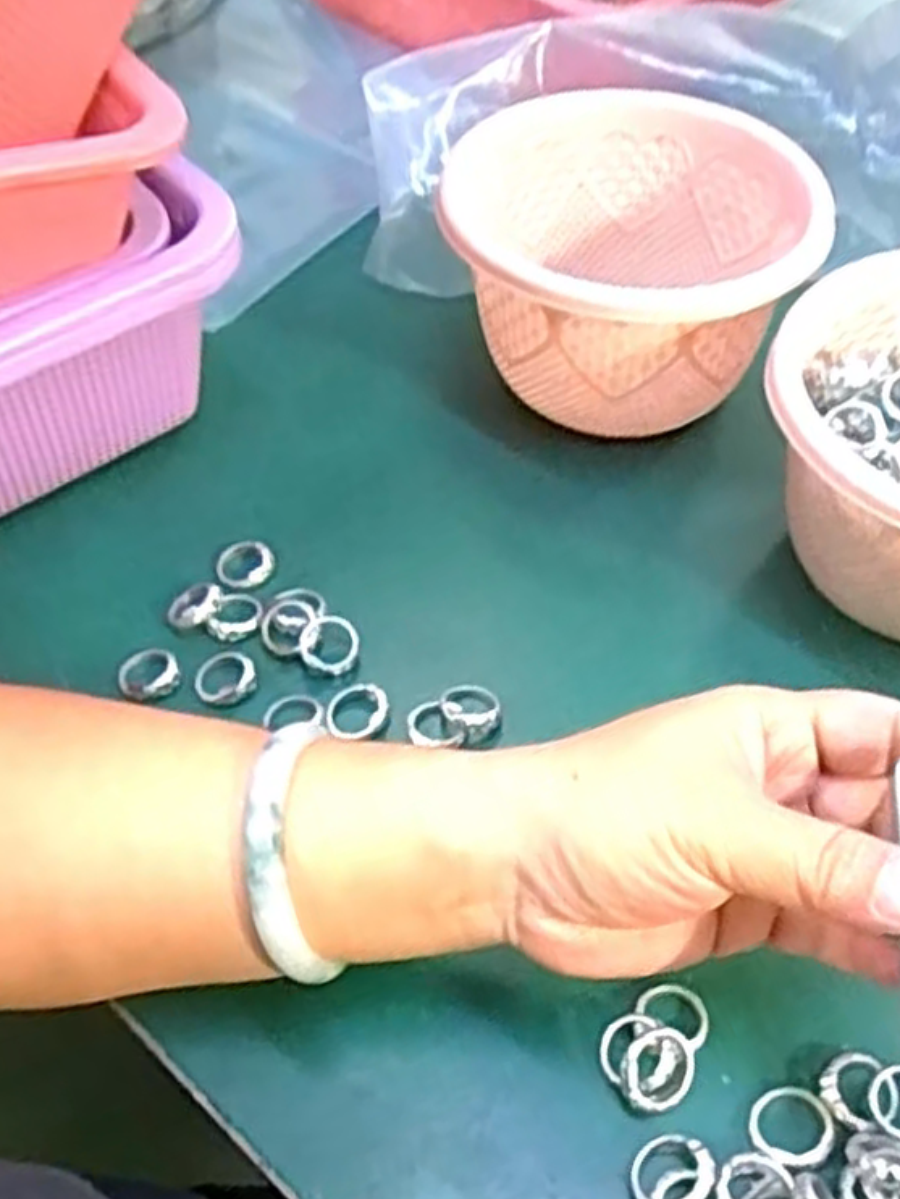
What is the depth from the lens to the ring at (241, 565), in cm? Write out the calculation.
Edge pixels: (215, 565), (275, 565)
True size across the view ~ 2.3 cm
Apparent size = 275 - 215 = 60 px
Focal length ~ 1100 px
Depth = focal length * true size / apparent size = 1100 * 2.3 / 60 = 42.2 cm
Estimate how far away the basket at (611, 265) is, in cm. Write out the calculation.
Edge pixels: (438, 225), (834, 225)
True size across the view ~ 16.7 cm
Apparent size = 834 - 438 = 396 px
Depth = focal length * true size / apparent size = 1100 * 16.7 / 396 = 46.4 cm
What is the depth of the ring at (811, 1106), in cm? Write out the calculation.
Edge pixels: (747, 1128), (836, 1128)
True size across the view ~ 2.4 cm
Apparent size = 836 - 747 = 89 px
Depth = focal length * true size / apparent size = 1100 * 2.4 / 89 = 29.7 cm
